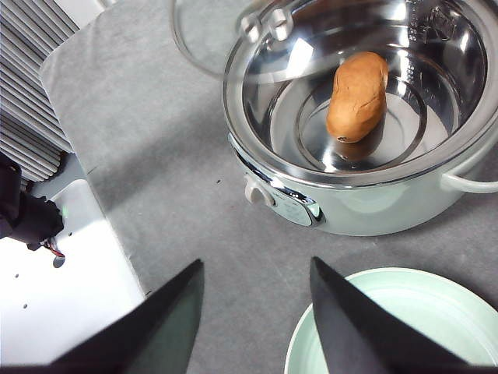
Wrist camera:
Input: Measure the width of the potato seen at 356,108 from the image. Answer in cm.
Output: About 5.0 cm.
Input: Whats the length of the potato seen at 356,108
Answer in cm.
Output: Roughly 8.8 cm at its longest.
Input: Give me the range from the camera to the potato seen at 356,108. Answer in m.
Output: 0.324 m from the camera.
